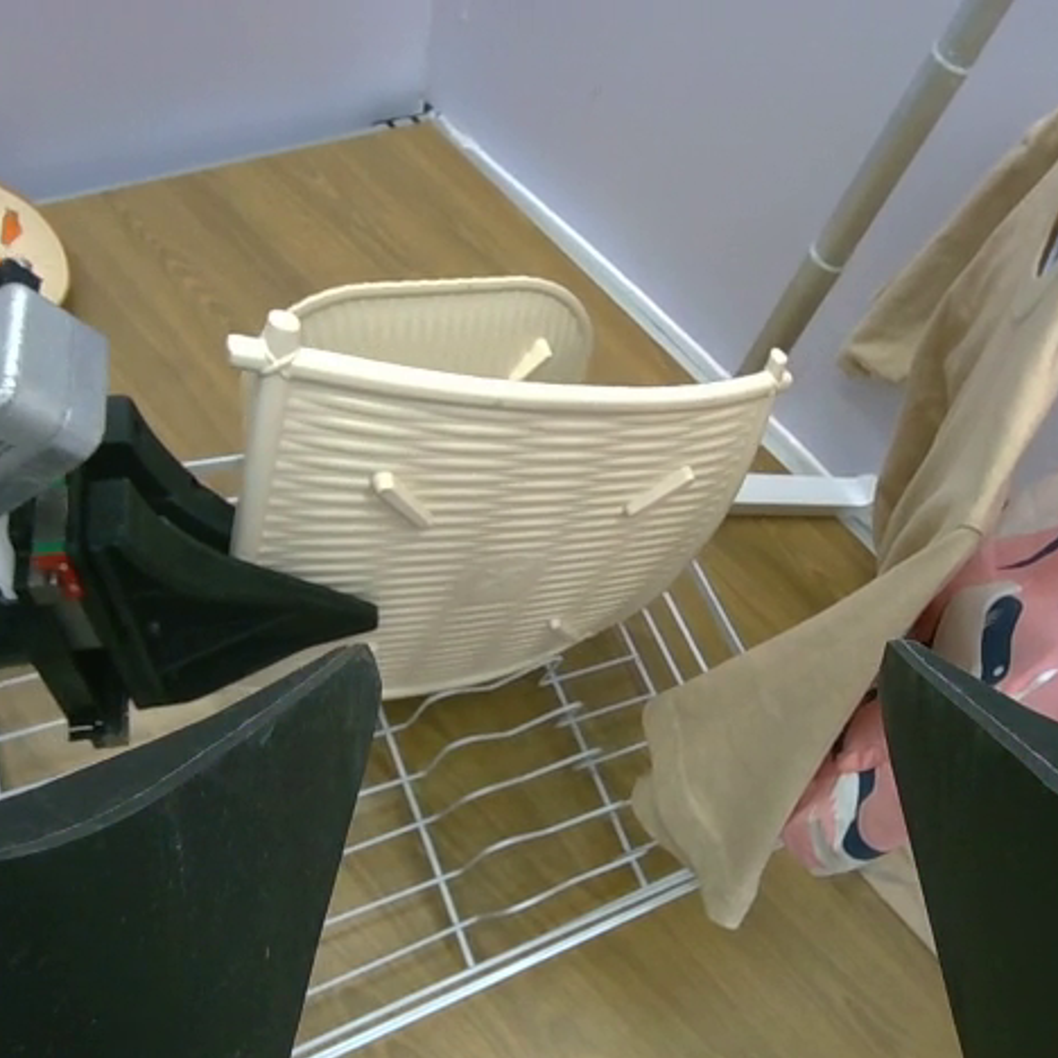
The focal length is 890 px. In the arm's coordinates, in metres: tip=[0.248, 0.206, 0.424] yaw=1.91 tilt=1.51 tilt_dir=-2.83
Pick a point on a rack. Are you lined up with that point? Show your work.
Rack: at (500, 853)
Spot straight below the gripper: (400, 1027)
Error right in the image ≈ 0.044 m
Error up in the image ≈ 0.095 m
Image right, in the arm's axes = (cos(yaw), sin(yaw)) = (cos(1.91), sin(1.91)) = (-0.333, 0.943)
Image up, in the arm's axes = (-sin(yaw), cos(yaw)) = (-0.943, -0.333)
Move = error right × image right + error up × image up = 0.044 × (-0.333, 0.943) + 0.095 × (-0.943, -0.333) = (-0.104, 0.010) m
Target = tip + move = (0.248, 0.206) + (-0.104, 0.010) = (0.144, 0.216) m
Length of the move = √((-0.104)² + 0.010²) = 0.104 m
Lined up (within 0.02 m)? 0.104 ≥ 0.02, so no
